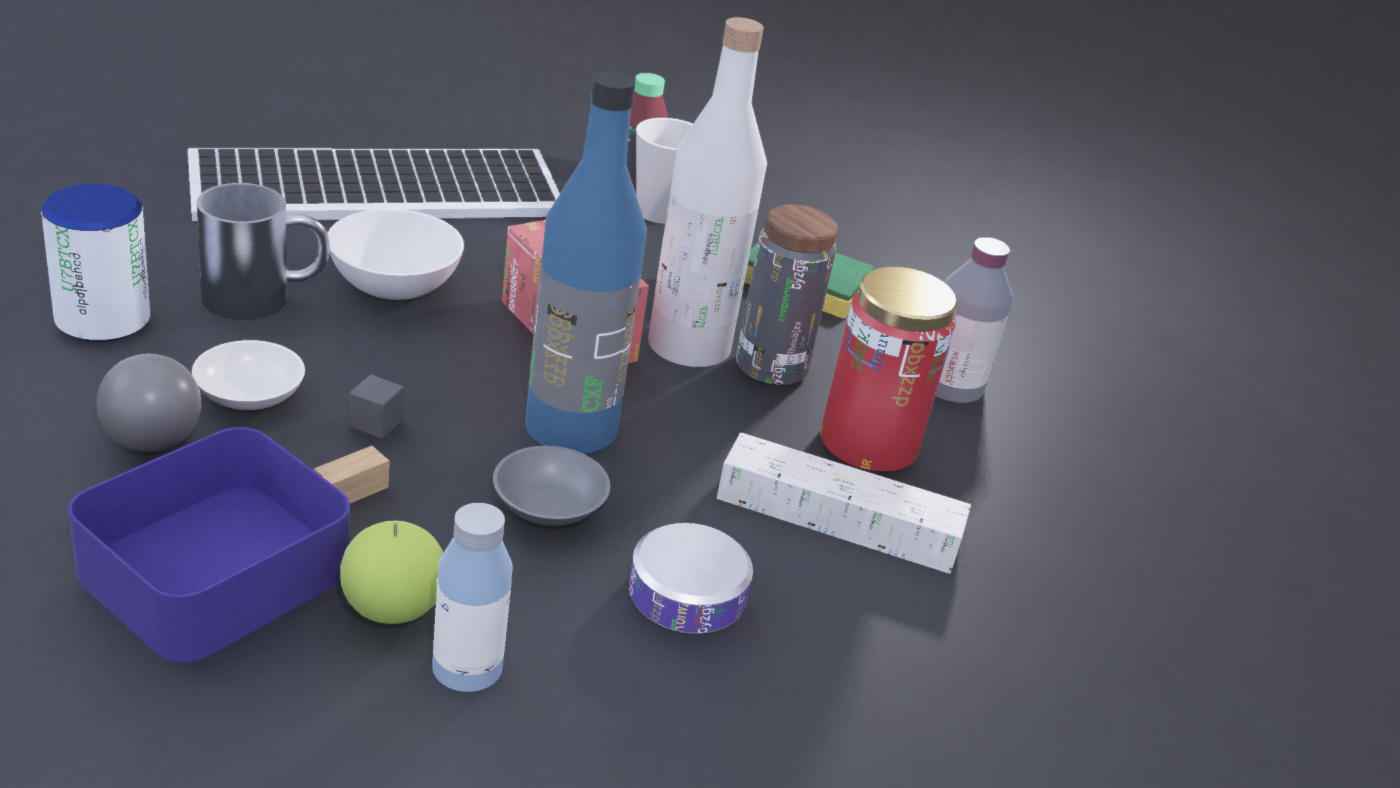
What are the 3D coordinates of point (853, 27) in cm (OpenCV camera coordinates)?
(21.9, -52.3, 207.8)

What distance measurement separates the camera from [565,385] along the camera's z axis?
1123 millimetres

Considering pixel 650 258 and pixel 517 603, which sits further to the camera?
pixel 650 258

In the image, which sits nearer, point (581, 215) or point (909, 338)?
point (581, 215)

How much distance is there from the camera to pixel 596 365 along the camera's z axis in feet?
3.656

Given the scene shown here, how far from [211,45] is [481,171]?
1.427 feet

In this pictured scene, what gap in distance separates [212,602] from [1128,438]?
0.794 m

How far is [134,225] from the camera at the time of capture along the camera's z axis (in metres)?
1.151

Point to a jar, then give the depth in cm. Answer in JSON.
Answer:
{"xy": [786, 294], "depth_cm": 122.3}

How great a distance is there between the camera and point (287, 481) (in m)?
1.031

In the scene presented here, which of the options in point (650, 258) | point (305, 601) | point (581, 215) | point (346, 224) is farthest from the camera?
point (650, 258)

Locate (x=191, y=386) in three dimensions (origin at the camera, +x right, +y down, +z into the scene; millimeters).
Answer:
(-372, -5, 1066)

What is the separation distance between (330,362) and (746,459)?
362mm

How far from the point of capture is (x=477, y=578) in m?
0.885

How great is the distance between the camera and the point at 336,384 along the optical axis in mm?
1188

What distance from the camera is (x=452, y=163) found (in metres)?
1.505

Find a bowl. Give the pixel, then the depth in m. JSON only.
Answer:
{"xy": [395, 252], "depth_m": 1.353}

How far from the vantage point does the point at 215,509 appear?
3.404ft

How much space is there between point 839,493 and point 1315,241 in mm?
898
